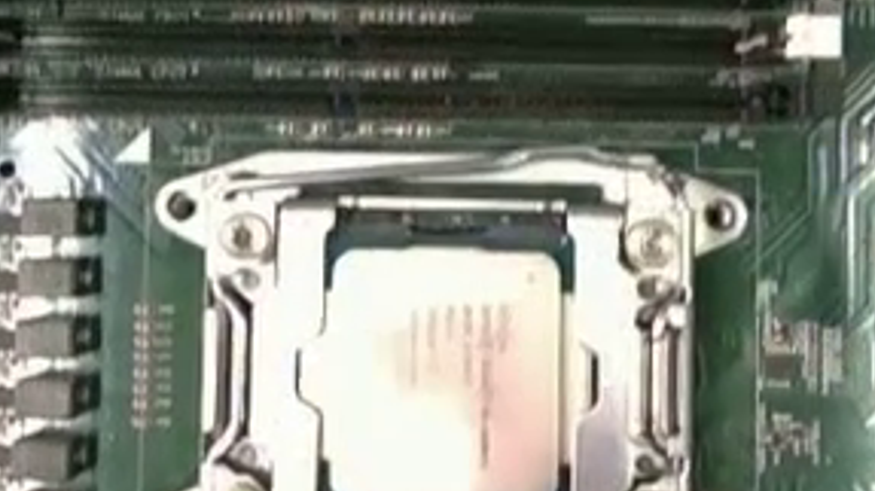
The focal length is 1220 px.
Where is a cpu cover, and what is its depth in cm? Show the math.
Location: (263, 358)
Edge pixels: (205, 373), (693, 373)
Size in pixels = 693 - 205 = 488 px
Physical size ≈ 8.3 cm
Depth = focal length · physical size / size in pixels = 1220 · 8.3 / 488 = 20.8 cm
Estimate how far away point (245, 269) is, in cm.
20.8
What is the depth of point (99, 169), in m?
0.214
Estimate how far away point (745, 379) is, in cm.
21.0
